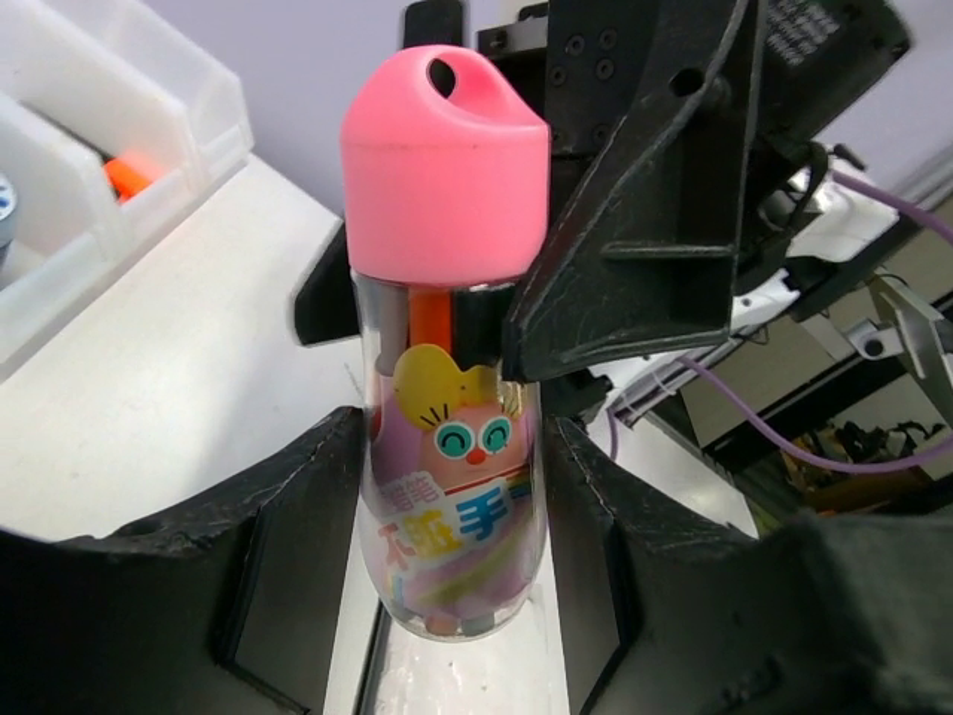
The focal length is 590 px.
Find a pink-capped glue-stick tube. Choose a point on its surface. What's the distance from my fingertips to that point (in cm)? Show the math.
Where the fingertips would meet: pixel (452, 428), depth ≈ 14.9 cm
Pink-capped glue-stick tube: pixel (444, 167), depth ≈ 10.7 cm
Ahead = object depth - fingertip depth = 10.7 - 14.9 = -4.2 cm
Right of the fingertips ≈ 0.0 cm
Down from the fingertips ≈ -5.2 cm
Distance = √(ahead² + right² + down²) = √((-4.2)² + 0.0² + (-5.2)²) = 6.7 cm
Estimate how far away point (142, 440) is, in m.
0.35
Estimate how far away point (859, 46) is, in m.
0.20
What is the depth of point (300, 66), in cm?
61.3
